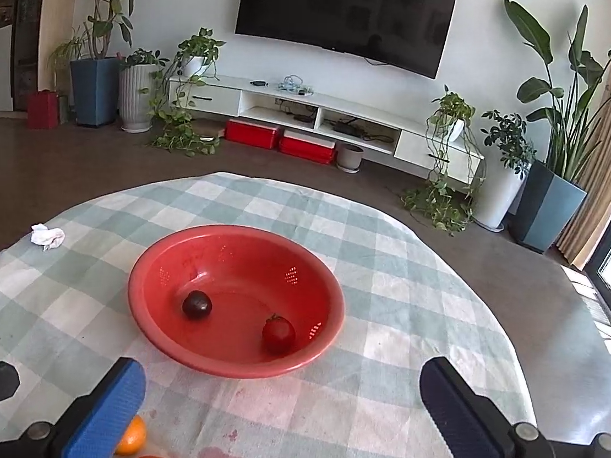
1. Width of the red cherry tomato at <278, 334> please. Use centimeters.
Around 3.2 cm.
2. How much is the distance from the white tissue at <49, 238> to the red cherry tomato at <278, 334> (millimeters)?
Around 316 mm.
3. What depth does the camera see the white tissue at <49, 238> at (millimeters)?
Around 360 mm.
